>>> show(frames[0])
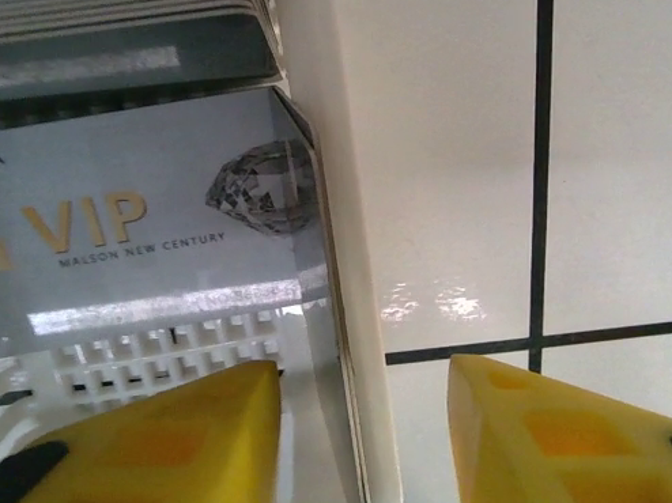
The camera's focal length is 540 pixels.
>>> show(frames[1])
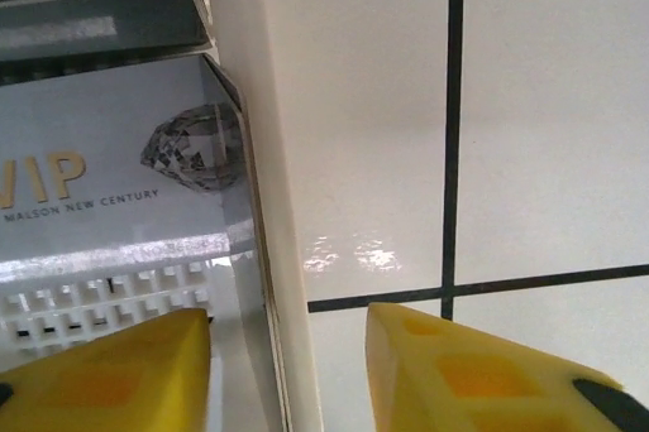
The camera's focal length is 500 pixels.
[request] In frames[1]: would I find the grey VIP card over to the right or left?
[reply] Left
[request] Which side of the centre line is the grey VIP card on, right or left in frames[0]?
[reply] Left
